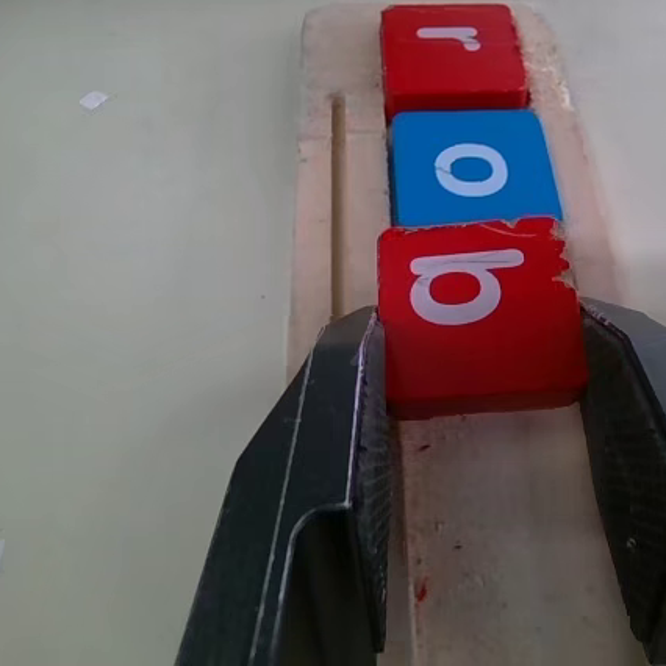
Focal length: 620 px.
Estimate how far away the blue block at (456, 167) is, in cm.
12.1
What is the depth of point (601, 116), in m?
0.141
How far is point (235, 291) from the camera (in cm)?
11.5
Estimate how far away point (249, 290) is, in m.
0.115
